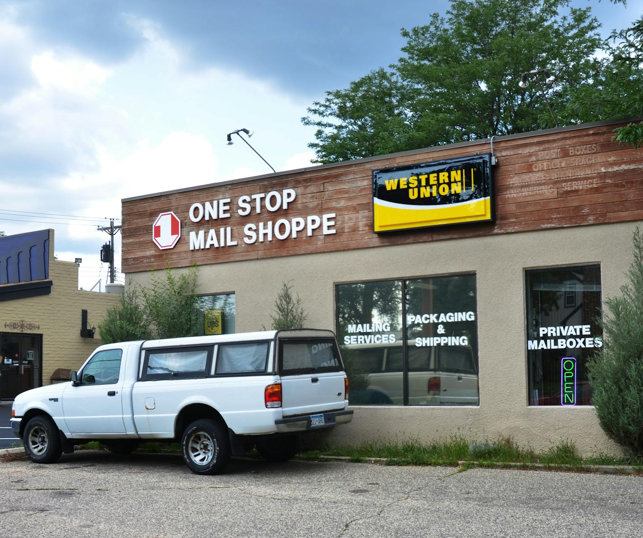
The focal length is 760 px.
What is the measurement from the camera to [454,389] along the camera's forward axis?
39.6 ft

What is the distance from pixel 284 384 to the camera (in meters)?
10.1

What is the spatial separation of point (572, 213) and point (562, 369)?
2322 mm

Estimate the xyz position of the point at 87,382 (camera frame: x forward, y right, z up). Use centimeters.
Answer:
(1177, -362, -176)

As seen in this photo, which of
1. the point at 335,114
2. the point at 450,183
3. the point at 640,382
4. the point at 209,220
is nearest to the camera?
the point at 640,382

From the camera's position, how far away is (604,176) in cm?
1123

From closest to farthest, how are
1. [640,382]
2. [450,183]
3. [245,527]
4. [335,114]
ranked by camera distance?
[245,527] < [640,382] < [450,183] < [335,114]

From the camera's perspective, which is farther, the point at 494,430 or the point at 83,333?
the point at 83,333

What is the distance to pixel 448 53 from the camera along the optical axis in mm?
31250

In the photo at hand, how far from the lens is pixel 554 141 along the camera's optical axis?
11641 millimetres

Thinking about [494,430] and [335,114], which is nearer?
[494,430]

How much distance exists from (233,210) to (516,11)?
21132 mm

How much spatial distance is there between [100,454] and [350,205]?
6.20 metres

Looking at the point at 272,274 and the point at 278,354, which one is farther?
the point at 272,274

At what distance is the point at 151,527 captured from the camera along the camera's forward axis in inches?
288

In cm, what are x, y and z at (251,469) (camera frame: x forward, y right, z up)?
(1113, -103, -293)

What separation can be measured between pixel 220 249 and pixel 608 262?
280 inches

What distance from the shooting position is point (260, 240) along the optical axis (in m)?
14.2

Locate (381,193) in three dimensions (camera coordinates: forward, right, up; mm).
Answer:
(12945, 1017, 1286)

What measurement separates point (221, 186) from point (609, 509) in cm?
948

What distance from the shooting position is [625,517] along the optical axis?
24.3ft

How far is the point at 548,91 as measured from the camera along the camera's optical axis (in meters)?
28.8

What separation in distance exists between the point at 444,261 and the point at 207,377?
4.27 m
